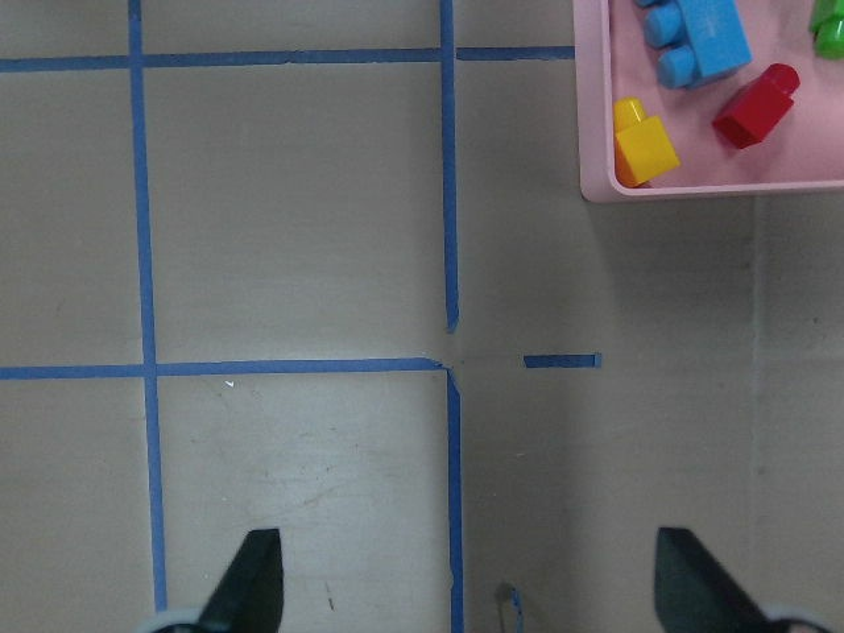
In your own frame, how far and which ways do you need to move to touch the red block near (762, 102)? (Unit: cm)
right: 22.7cm; up: 18.1cm; forward: 30.2cm
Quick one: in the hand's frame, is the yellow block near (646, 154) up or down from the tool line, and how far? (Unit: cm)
up: 13.9cm
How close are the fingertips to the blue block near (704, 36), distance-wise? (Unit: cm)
~42.0cm
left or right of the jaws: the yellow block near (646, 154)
right
